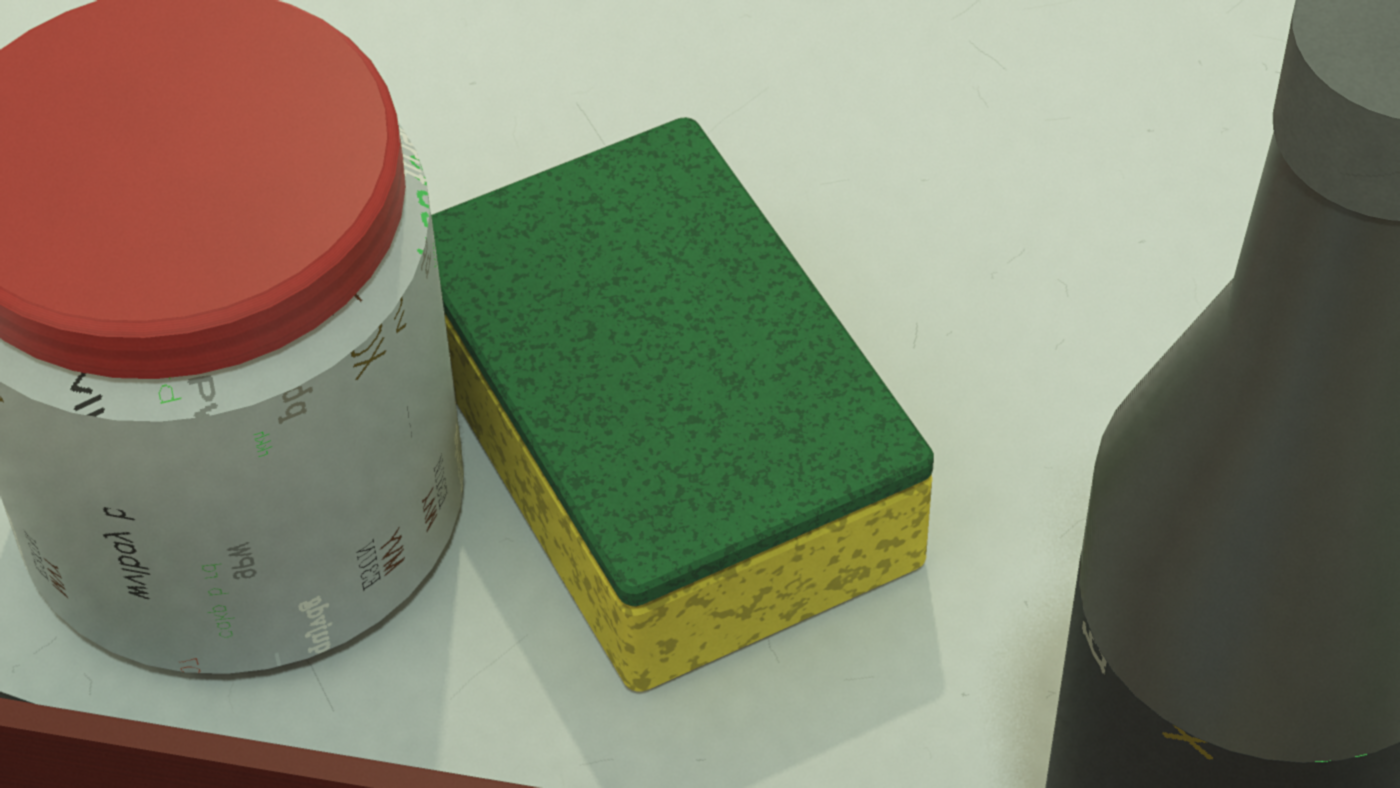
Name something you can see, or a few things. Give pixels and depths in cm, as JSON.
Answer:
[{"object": "jar", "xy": [217, 334], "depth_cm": 49.0}]

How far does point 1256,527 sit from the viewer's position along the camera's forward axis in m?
0.393

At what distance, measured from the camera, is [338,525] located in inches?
21.20

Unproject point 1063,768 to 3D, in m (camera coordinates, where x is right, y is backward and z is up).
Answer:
(0.057, -0.469, -0.059)

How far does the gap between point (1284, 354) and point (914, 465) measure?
179 mm

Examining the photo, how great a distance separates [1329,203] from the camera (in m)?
0.355

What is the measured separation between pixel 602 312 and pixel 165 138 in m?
0.101

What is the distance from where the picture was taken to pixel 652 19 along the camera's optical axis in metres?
0.675

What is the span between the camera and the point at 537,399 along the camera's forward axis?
1.846 ft

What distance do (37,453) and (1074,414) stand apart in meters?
0.210

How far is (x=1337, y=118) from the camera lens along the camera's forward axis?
0.344 meters

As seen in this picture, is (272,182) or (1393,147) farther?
(272,182)

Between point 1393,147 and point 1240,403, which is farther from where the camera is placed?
point 1240,403

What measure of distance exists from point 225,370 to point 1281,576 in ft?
0.627

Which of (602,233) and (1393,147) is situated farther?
(602,233)

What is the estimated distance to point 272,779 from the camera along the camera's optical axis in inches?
18.53

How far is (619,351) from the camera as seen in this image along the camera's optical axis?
570 mm

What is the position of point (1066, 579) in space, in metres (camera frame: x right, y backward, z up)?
(0.072, -0.579, -0.036)
